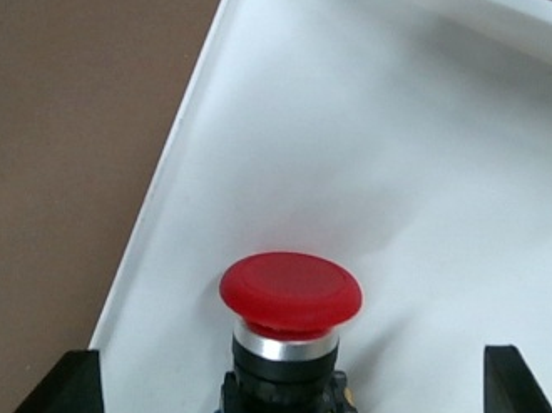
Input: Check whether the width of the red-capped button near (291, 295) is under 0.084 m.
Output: yes
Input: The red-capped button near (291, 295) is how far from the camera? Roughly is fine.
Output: About 0.17 m.
